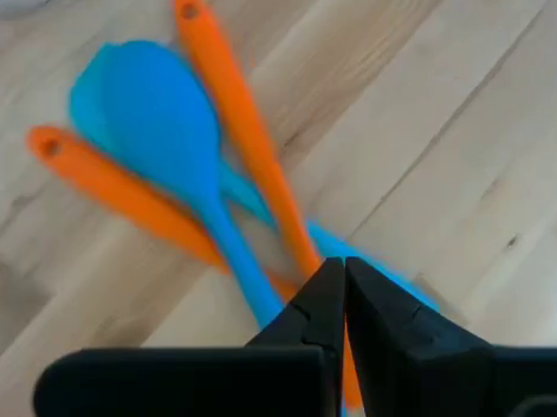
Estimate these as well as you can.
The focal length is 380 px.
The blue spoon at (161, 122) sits 16 centimeters from the camera.
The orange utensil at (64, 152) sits 15 centimeters from the camera.
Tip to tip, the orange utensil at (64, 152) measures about 9 centimeters.
